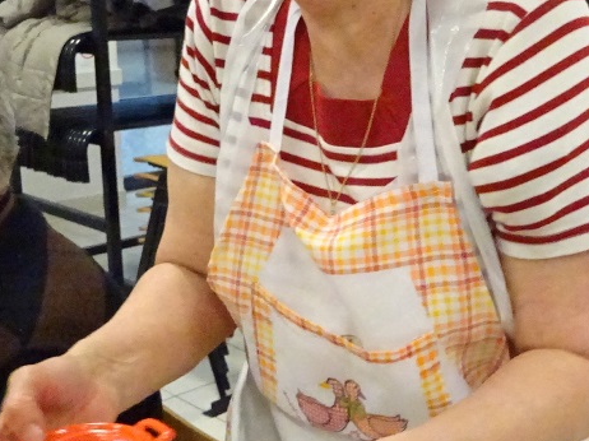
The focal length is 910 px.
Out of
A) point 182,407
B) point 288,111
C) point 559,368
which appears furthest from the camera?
point 182,407

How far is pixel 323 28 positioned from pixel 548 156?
0.92ft

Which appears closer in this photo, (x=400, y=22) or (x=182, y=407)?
(x=400, y=22)

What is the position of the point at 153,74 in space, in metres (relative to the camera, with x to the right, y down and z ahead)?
(-0.69, -0.72, 4.52)

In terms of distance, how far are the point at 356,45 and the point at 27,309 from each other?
1.76 feet

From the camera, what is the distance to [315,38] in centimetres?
93

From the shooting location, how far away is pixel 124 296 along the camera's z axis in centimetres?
134

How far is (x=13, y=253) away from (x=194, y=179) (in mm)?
315

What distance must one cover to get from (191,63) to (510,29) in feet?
1.28

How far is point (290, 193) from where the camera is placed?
92 centimetres

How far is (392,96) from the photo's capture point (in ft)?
2.87

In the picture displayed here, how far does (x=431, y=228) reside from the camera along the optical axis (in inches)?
33.2

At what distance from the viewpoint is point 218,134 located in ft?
3.37

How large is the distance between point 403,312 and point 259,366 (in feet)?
0.70

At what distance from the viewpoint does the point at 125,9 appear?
2950 mm

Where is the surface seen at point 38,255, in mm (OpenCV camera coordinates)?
(-335, 45, 1221)

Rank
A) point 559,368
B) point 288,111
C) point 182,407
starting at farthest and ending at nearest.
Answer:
1. point 182,407
2. point 288,111
3. point 559,368

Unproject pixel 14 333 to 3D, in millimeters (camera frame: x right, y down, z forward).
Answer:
(-335, 134, 1118)

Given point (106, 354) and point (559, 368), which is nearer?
point (559, 368)

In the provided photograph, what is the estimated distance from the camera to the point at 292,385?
959 mm

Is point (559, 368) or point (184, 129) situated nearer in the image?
point (559, 368)

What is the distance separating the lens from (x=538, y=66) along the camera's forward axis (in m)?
0.78

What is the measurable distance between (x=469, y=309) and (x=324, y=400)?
193 mm
